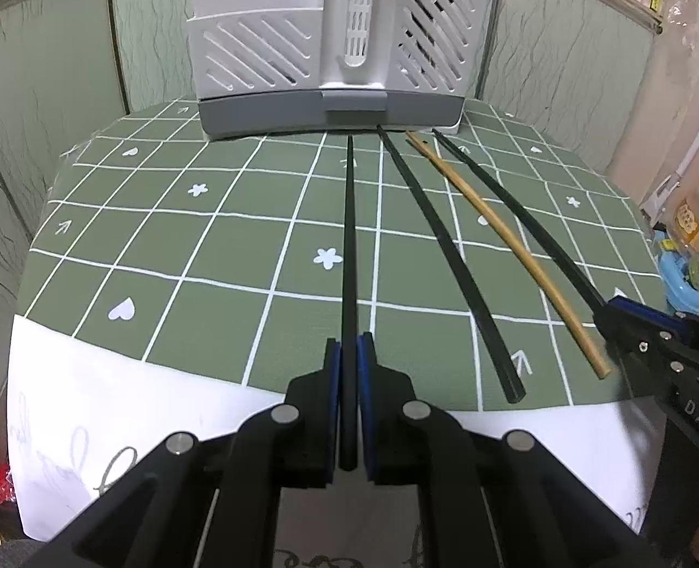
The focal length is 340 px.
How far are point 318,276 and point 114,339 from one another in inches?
4.19

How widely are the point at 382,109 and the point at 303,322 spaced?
0.196 meters

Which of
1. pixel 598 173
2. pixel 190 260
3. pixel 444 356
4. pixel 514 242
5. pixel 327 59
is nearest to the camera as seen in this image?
pixel 444 356

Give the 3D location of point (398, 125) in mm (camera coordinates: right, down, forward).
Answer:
(44, -140, 271)

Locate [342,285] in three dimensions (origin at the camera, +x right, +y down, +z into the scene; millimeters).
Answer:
(-3, 1, 160)

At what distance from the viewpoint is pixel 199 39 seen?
0.182 m

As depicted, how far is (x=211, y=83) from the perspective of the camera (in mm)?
213

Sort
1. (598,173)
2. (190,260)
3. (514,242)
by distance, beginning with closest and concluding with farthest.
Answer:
(190,260), (514,242), (598,173)

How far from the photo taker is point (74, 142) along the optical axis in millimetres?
536

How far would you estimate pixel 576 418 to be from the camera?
0.398ft

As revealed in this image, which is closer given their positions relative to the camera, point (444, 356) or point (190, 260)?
point (444, 356)

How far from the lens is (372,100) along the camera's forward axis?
24.3 cm

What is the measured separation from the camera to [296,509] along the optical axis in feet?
0.316

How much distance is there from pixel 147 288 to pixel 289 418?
0.119 m

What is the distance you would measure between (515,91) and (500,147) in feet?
1.520

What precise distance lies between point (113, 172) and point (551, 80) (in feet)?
2.648

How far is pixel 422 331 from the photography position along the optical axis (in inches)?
5.85

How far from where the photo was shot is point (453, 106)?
0.870 feet

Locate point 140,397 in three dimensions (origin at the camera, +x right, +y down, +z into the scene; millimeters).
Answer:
(-86, 48, 114)

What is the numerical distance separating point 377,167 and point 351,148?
0.033 meters

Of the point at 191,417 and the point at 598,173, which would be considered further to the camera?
the point at 598,173

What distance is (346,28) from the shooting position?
20.2cm

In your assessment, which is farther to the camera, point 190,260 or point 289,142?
point 289,142
